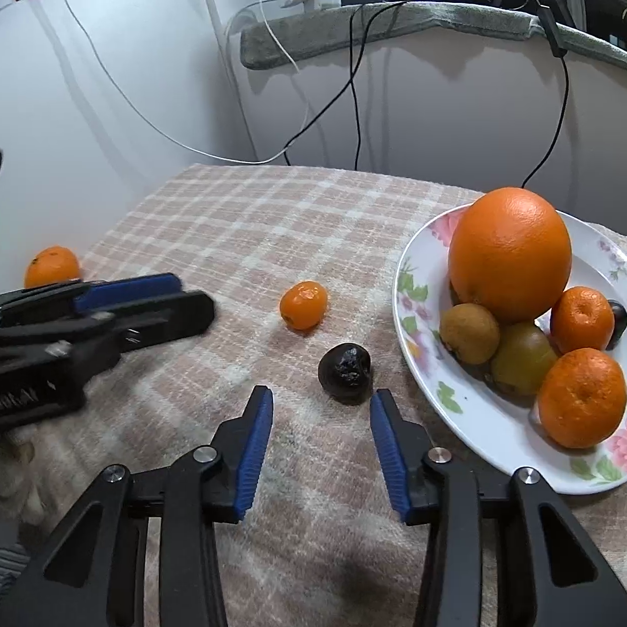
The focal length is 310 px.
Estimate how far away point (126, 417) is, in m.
0.153
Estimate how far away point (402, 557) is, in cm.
9.2
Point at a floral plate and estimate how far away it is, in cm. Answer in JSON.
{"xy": [492, 425], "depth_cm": 10.0}
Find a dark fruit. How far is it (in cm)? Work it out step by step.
Location: (344, 369)
Edges: (344, 343), (344, 401)
Size in pixels = 401 - 343 = 58 px
Actual size: about 2.7 cm
Depth = focal length * actual size / size in pixels = 310 * 2.7 / 58 = 14.4 cm
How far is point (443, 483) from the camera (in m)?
0.066
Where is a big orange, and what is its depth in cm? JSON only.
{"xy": [510, 246], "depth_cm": 10.9}
